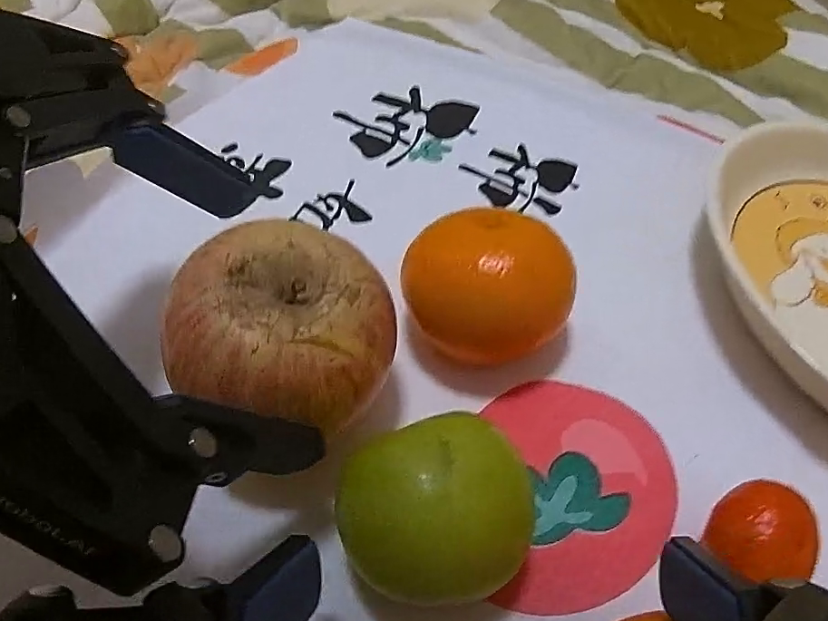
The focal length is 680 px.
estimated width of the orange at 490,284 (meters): 0.057
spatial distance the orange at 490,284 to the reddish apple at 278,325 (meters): 0.071
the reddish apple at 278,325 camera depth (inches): 6.6
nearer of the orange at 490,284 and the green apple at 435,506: green apple
